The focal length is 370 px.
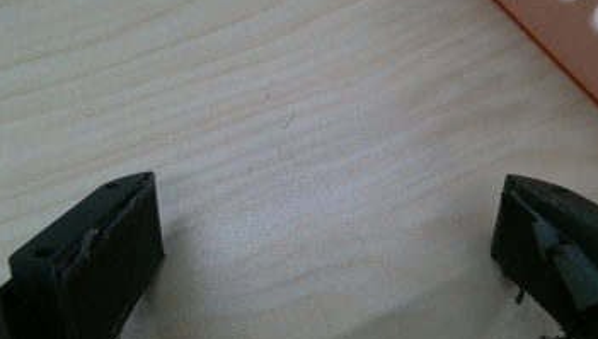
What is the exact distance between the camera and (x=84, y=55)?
0.14 metres

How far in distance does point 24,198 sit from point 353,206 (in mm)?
109

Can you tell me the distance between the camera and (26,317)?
6.0 cm

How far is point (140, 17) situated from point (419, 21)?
118mm

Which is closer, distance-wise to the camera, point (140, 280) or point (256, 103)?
point (140, 280)

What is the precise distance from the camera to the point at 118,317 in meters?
0.08

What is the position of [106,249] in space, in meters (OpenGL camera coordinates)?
(-0.038, -0.016, -0.072)

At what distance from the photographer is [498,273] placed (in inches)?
4.57

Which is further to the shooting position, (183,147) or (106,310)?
(183,147)

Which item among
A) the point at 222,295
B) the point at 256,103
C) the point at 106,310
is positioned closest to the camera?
the point at 106,310

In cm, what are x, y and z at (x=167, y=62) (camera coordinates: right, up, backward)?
(-5.2, 4.2, -14.5)

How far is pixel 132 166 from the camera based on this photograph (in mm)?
127

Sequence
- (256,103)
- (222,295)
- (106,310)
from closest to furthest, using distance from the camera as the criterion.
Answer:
1. (106,310)
2. (222,295)
3. (256,103)

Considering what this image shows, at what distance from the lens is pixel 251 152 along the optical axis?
0.13m

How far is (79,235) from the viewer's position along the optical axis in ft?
0.22

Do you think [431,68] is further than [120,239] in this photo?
Yes

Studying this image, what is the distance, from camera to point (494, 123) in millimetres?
137

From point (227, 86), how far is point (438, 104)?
0.08m

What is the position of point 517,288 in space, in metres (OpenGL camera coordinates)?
(0.064, -0.035, -0.109)

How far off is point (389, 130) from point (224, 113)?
61mm

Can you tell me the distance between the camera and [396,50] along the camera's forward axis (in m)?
0.15

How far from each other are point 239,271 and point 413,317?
0.05 meters

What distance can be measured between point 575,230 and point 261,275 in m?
0.08
